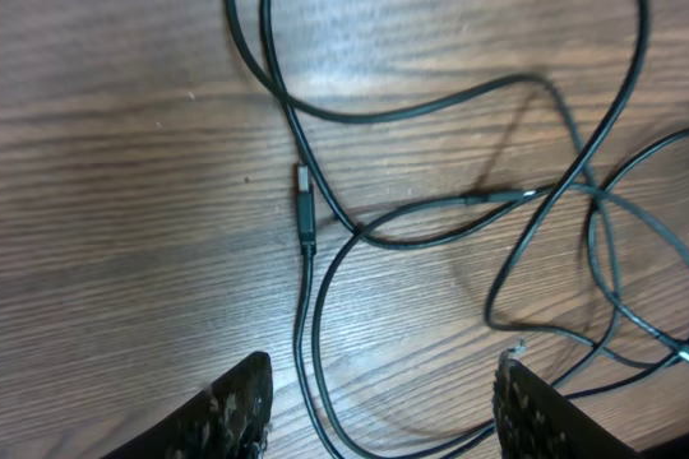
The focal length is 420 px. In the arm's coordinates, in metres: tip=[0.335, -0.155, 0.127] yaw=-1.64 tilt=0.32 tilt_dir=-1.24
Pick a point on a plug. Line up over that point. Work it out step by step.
Plug: pixel (305, 209)
Going straight down, the gripper lands at: (315, 215)
Error right in the picture ≈ -0.005 m
Error up in the picture ≈ 0.004 m
Picture right, in the arm's axes = (cos(yaw), sin(yaw)) = (cos(-1.64), sin(-1.64)) = (-0.069, -0.998)
Picture up, in the arm's axes = (-sin(yaw), cos(yaw)) = (0.998, -0.069)
Move = error right · picture right + error up · picture up = -0.005 · (-0.069, -0.998) + 0.004 · (0.998, -0.069) = (0.004, 0.005) m
New position = tip + move = (0.335, -0.155) + (0.004, 0.005) = (0.339, -0.150) m
Distance to move = √(0.004² + 0.005²) = 0.006 m
Lined up before moving (within 0.02 m)? 0.006 < 0.02, so yes
